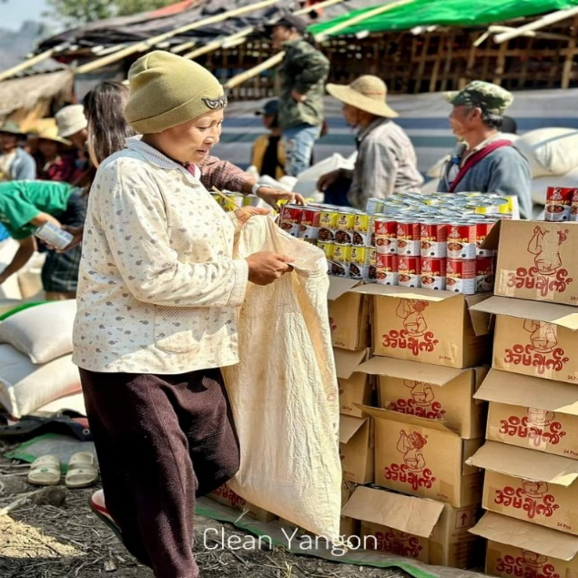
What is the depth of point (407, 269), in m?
3.05
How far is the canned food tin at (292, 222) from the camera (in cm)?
335.0
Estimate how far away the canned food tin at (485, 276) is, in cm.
299.2
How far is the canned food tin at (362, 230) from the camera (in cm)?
321.9
